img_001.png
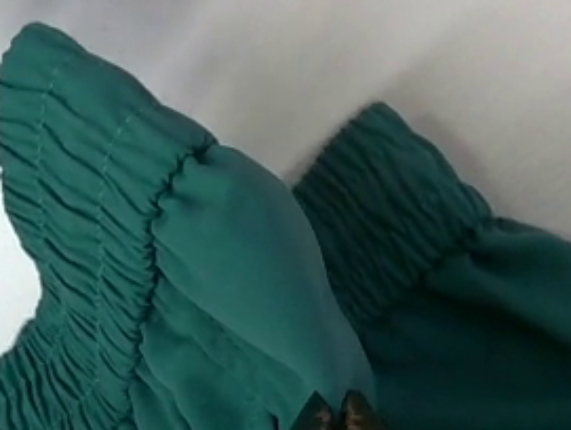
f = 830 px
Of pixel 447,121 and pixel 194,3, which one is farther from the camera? Pixel 194,3.
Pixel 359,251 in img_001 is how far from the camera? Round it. Roughly 26 cm.
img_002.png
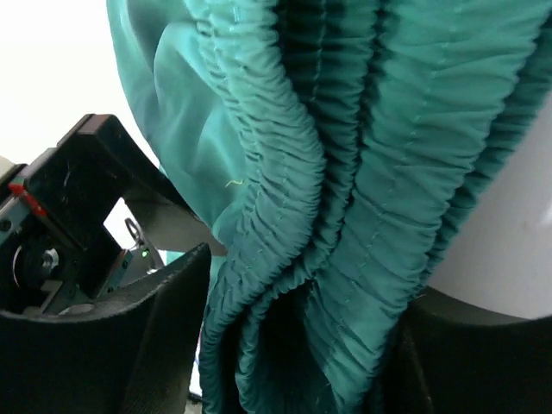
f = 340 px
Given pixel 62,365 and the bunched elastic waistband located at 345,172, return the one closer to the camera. Pixel 62,365.
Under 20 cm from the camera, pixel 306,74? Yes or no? Yes.
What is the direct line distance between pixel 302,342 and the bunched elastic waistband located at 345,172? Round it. Roughly 6 cm.
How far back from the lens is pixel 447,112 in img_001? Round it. Roughly 28 cm.
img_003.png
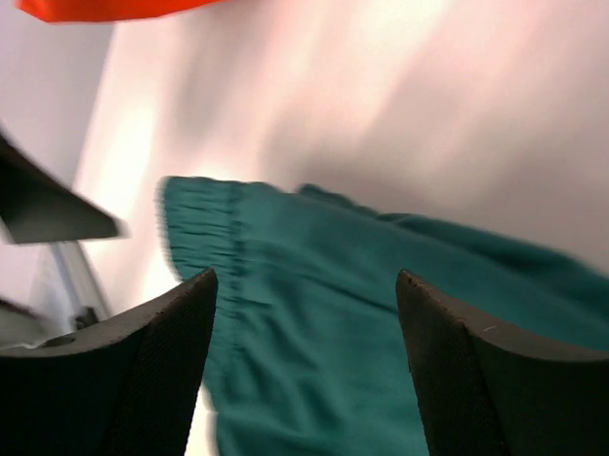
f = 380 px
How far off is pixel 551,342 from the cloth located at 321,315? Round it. Roughly 15 cm.
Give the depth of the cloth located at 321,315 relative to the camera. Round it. Roughly 22 cm.
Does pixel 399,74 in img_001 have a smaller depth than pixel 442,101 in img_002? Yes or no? No.
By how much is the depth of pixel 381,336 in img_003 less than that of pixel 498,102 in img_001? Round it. 6 cm.
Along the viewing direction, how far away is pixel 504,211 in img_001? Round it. Roughly 26 cm.
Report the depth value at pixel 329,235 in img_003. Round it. Roughly 20 cm.
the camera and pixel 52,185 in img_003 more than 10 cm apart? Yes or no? Yes.
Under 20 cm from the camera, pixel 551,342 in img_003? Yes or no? Yes.
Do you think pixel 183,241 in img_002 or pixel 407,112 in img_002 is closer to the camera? Pixel 407,112 in img_002.
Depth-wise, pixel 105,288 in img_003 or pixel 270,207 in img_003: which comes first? Pixel 270,207 in img_003.
